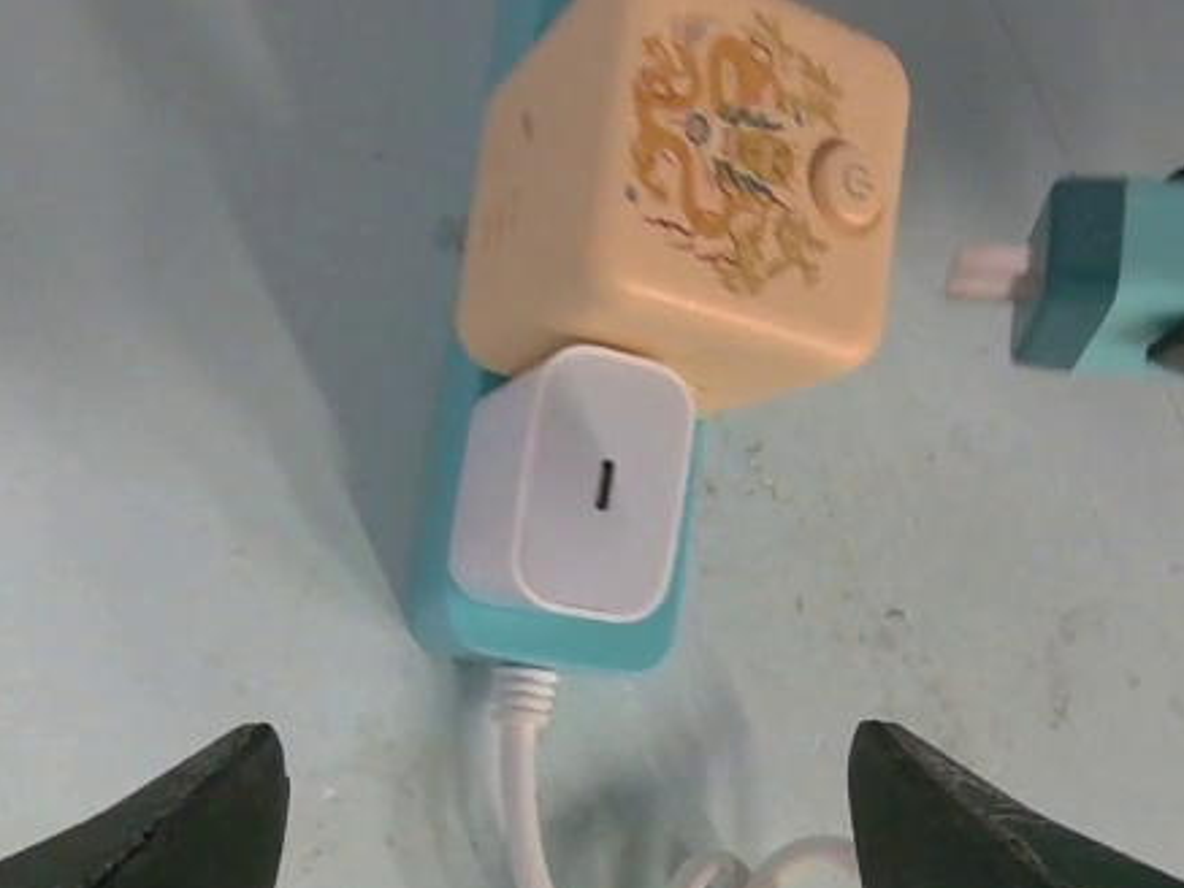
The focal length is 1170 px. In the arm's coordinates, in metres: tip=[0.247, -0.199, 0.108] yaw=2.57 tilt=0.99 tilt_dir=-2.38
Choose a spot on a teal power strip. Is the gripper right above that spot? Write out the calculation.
Teal power strip: at (461, 629)
Spot straight below the gripper: (408, 720)
Error right in the picture ≈ 0.004 m
Error up in the picture ≈ 0.018 m
Picture right, in the arm's axes = (cos(yaw), sin(yaw)) = (cos(2.57), sin(2.57)) = (-0.841, 0.541)
Picture up, in the arm's axes = (-sin(yaw), cos(yaw)) = (-0.541, -0.841)
Move = error right × picture right + error up × picture up = 0.004 × (-0.841, 0.541) + 0.018 × (-0.541, -0.841) = (-0.013, -0.013) m
Goal = tip + move = (0.247, -0.199) + (-0.013, -0.013) = (0.234, -0.212) m
Length of the move = √((-0.013)² + (-0.013)²) = 0.018 m
Lined up (within 0.02 m)? 0.018 < 0.02, so yes
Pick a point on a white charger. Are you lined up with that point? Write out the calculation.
White charger: at (581, 442)
Spot straight below the gripper: (408, 720)
Error right in the picture ≈ 0.013 m
Error up in the picture ≈ 0.046 m
Picture right, in the arm's axes = (cos(yaw), sin(yaw)) = (cos(2.57), sin(2.57)) = (-0.841, 0.541)
Picture up, in the arm's axes = (-sin(yaw), cos(yaw)) = (-0.541, -0.841)
Move = error right × picture right + error up × picture up = 0.013 × (-0.841, 0.541) + 0.046 × (-0.541, -0.841) = (-0.036, -0.032) m
Goal = tip + move = (0.247, -0.199) + (-0.036, -0.032) = (0.211, -0.231) m
Length of the move = √((-0.036)² + (-0.032)²) = 0.048 m
Lined up (within 0.02 m)? 0.048 ≥ 0.02, so no
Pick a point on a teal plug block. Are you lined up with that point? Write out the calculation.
Teal plug block: at (1155, 250)
Spot straight below the gripper: (408, 720)
Error right in the picture ≈ 0.122 m
Error up in the picture ≈ 0.088 m
Picture right, in the arm's axes = (cos(yaw), sin(yaw)) = (cos(2.57), sin(2.57)) = (-0.841, 0.541)
Picture up, in the arm's axes = (-sin(yaw), cos(yaw)) = (-0.541, -0.841)
Move = error right × picture right + error up × picture up = 0.122 × (-0.841, 0.541) + 0.088 × (-0.541, -0.841) = (-0.150, -0.008) m
Goal = tip + move = (0.247, -0.199) + (-0.150, -0.008) = (0.097, -0.207) m
Length of the move = √((-0.150)² + (-0.008)²) = 0.150 m
Lined up (within 0.02 m)? 0.150 ≥ 0.02, so no
